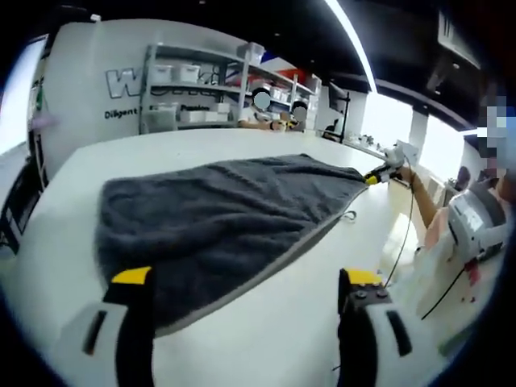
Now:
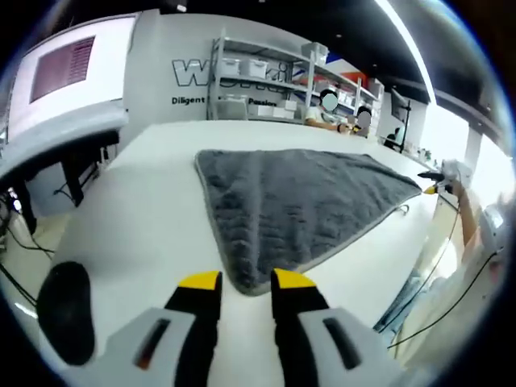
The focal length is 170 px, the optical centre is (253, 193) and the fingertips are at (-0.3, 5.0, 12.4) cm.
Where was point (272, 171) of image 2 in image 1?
[178, 200]
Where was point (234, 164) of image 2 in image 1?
[135, 197]
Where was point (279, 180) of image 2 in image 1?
[185, 211]
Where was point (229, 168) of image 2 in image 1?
[129, 202]
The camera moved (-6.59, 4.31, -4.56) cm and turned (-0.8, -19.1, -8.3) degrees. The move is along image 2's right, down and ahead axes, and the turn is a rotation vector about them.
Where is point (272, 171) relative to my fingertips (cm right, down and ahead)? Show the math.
Same point in image 1: (178, 200)
Lens distortion: too large to triangulate
Depth by eye ≈ 31.9 cm
Right of the camera ≈ 3.5 cm
Down from the camera ≈ -4.3 cm
Offset = (right, down, depth) - fingertips = (3.5, -4.3, 31.9) - (-0.3, 5.0, 12.4) = (3.8, -9.3, 19.5) cm
Between the fingers? no
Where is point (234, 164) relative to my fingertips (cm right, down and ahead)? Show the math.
Same point in image 1: (135, 197)
Lens distortion: too large to triangulate
Depth by eye ≈ 32.4 cm
Right of the camera ≈ -3.8 cm
Down from the camera ≈ -5.6 cm
Offset = (right, down, depth) - fingertips = (-3.8, -5.6, 32.4) - (-0.3, 5.0, 12.4) = (-3.5, -10.6, 20.0) cm
Between the fingers? no
